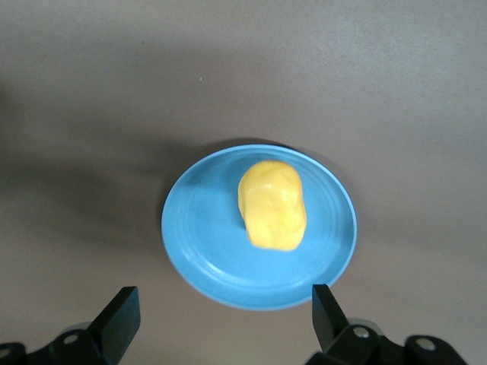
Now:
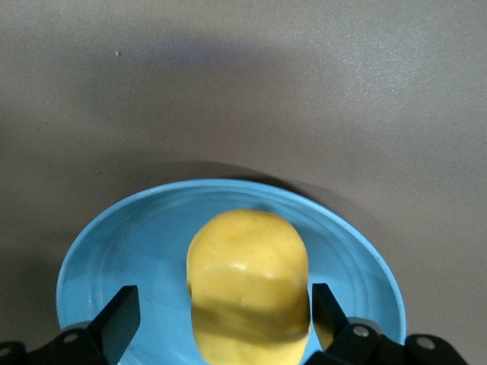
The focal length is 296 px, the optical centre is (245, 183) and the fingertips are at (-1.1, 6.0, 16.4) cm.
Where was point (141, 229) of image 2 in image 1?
[209, 176]
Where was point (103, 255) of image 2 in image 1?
[187, 193]
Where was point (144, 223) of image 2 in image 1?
[211, 172]
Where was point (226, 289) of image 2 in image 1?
[262, 198]
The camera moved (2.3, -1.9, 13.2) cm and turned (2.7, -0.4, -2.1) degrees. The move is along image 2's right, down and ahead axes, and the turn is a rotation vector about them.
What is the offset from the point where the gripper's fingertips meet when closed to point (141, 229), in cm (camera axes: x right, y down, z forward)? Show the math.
In image 1: (209, 176)
Lens distortion: small
Corrected for the turn = (209, 176) rotated by (-2.7, 0.4, 2.1) degrees = (211, 189)
Disparity in x = 211 - 141 = 70 px
Pixels from centre = 211 - 245 = -34 px
Depth = (focal length * move right - pixels from centre * move ahead) / disparity = (296 * 2.3 - (-34) * 13.2) / 70 = (680.8 - (-448.8)) / 70 = 1129.6 / 70 = 16.1 cm
Right of the camera = (x - centre x) * depth / focal length = (141 - 245) * 16.1 / 296 = -5.7 cm
Down from the camera = (y - centre y) * depth / focal length = (229 - 183) * 16.1 / 296 = 2.5 cm
Offset = (right, down, depth) - fingertips = (-5.7, 2.5, 16.1) - (-1.1, 6.0, 16.4) = (-4.6, -3.5, -0.3) cm
Is that point where the fingertips would close? no
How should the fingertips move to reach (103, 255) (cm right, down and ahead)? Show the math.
In image 1: (187, 193)
Lens distortion: small
Corrected for the turn = (187, 193) rotated by (-2.7, 0.4, 2.1) degrees = (188, 205)
Disparity in x = 188 - 103 = 85 px
Pixels from centre = 188 - 245 = -57 px
Depth = (focal length * move right - pixels from centre * move ahead) / disparity = (296 * 2.3 - (-57) * 13.2) / 85 = (680.8 - (-752.4)) / 85 = 1433.2 / 85 = 16.9 cm
Right of the camera = (x - centre x) * depth / focal length = (103 - 245) * 16.9 / 296 = -8.1 cm
Down from the camera = (y - centre y) * depth / focal length = (255 - 183) * 16.9 / 296 = 4.1 cm
Offset = (right, down, depth) - fingertips = (-8.1, 4.1, 16.9) - (-1.1, 6.0, 16.4) = (-7.0, -1.9, 0.5) cm
Is that point where the fingertips would close? no
